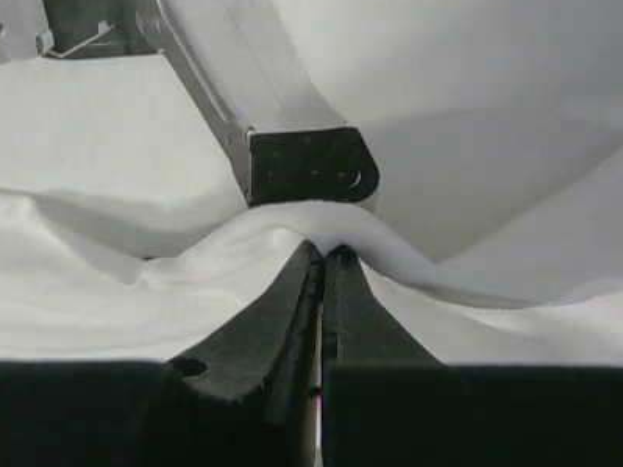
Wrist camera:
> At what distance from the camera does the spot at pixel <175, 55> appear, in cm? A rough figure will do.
It's roughly 18 cm from the lens.
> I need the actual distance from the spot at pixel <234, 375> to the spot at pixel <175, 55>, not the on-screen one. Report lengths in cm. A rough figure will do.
roughly 13 cm
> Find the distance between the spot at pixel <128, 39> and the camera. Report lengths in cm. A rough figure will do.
Its depth is about 18 cm.
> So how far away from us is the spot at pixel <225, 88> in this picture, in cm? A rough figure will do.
The depth is 18 cm.
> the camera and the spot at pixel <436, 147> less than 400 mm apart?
yes
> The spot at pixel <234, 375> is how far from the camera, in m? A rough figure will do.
Around 0.07 m.
